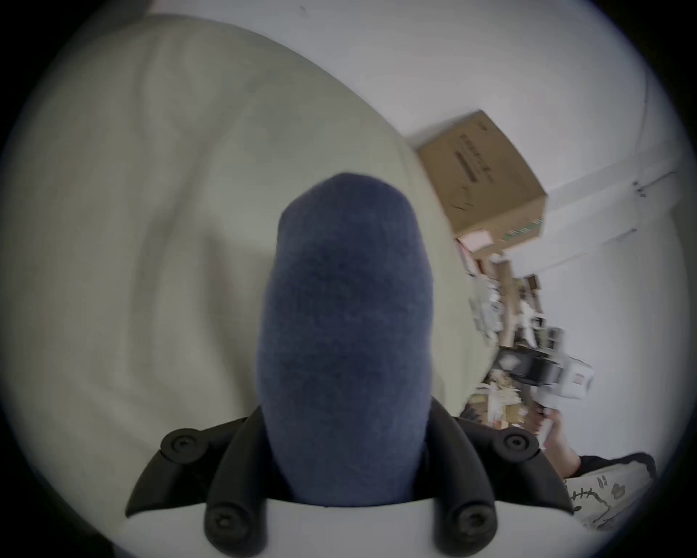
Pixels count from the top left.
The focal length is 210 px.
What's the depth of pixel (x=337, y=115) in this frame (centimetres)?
41.4 centimetres.

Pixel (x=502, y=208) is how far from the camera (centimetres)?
I'd estimate 69.2 centimetres.

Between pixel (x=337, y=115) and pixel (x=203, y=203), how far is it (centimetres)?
About 45.0 centimetres.

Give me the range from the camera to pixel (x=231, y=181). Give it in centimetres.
Maybe 17.2 centimetres.

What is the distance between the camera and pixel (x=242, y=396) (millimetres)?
I'd estimate 128 millimetres.

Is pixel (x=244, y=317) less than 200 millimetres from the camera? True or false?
true

